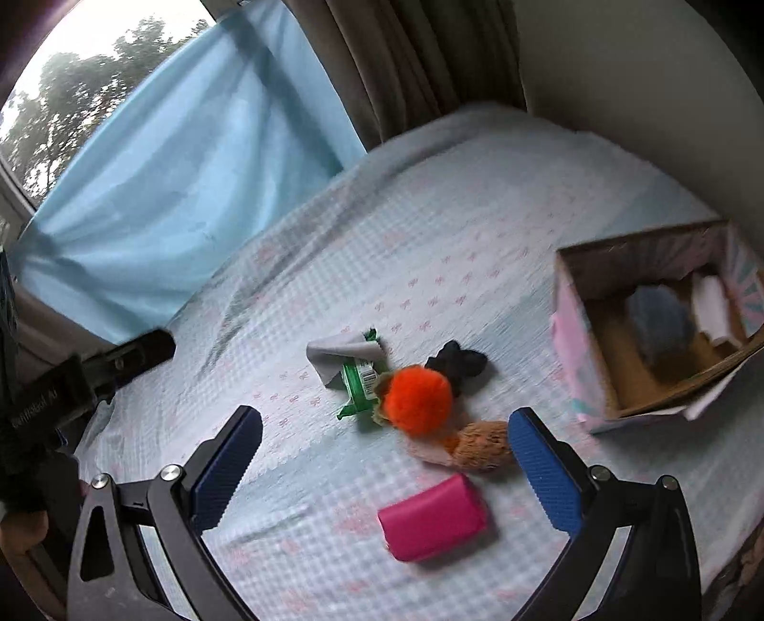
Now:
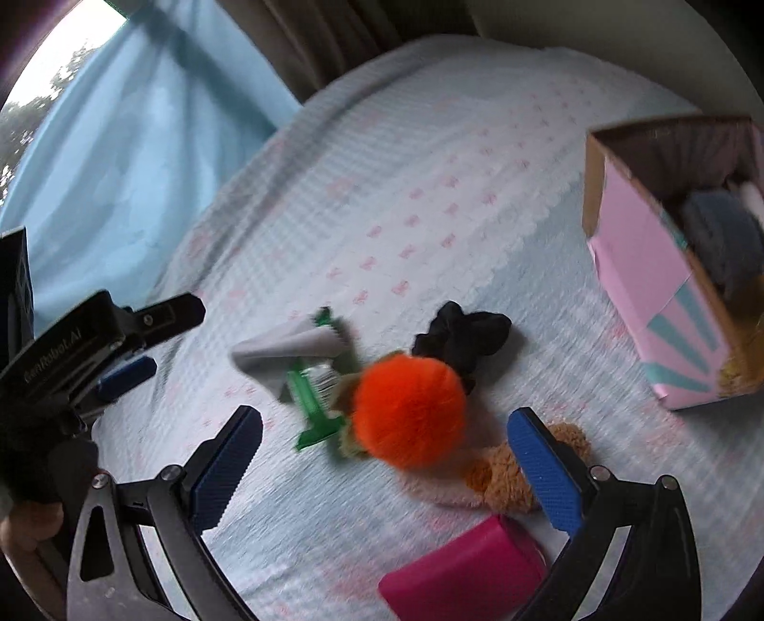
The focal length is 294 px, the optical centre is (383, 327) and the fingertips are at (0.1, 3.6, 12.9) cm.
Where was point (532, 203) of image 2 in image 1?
[523, 282]
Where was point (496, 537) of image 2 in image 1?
[457, 482]
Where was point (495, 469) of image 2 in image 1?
[462, 439]
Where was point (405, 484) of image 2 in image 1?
[406, 448]
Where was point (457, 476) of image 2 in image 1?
[439, 443]
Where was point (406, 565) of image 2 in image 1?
[394, 505]
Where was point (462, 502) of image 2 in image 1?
[440, 461]
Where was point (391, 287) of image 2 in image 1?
[418, 324]
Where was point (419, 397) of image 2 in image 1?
[425, 394]
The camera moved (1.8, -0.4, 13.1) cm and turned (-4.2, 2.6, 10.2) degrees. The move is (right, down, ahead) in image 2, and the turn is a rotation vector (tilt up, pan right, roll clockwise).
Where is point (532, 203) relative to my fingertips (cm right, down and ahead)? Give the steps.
In image 1: (523, 282)
Lens distortion: too large to triangulate
Depth by eye ≈ 22.2 cm
Right of the camera ≈ 13.3 cm
Down from the camera ≈ -11.1 cm
From the fingertips = (right, down, depth) - fingertips = (13.3, -11.1, 22.2) - (0.1, 3.6, 12.9) = (13.2, -14.7, 9.3) cm
If I closed now, would that point be between the fingertips? no
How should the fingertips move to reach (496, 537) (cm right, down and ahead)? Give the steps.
In image 1: (457, 482)
Lens distortion: too large to triangulate
Depth by eye ≈ 12.3 cm
Right of the camera ≈ 6.3 cm
Down from the camera ≈ 11.7 cm
From the fingertips = (right, down, depth) - fingertips = (6.3, 11.7, 12.3) - (0.1, 3.6, 12.9) = (6.2, 8.1, -0.6) cm
If I closed now, would that point be between the fingertips? no
